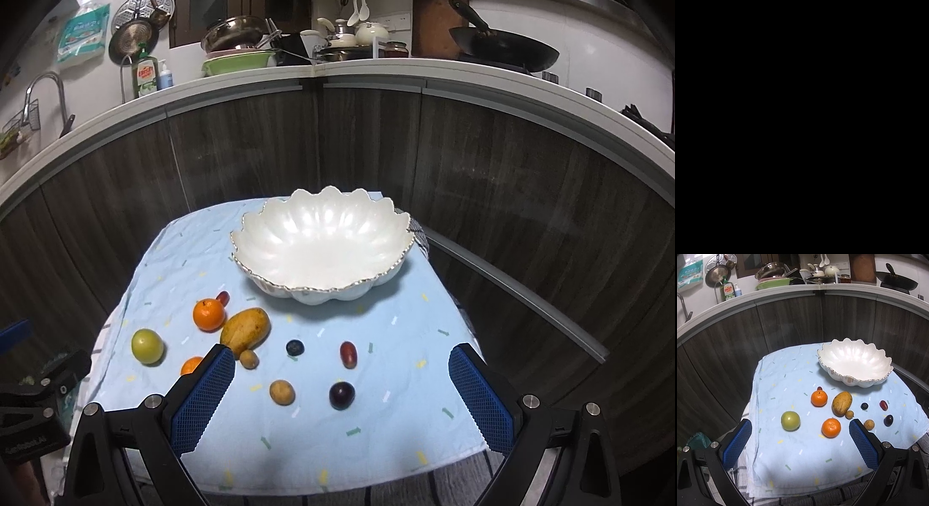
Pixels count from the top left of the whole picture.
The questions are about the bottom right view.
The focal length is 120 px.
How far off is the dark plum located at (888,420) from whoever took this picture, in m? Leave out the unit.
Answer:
0.235
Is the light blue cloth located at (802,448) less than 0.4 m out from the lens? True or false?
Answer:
true
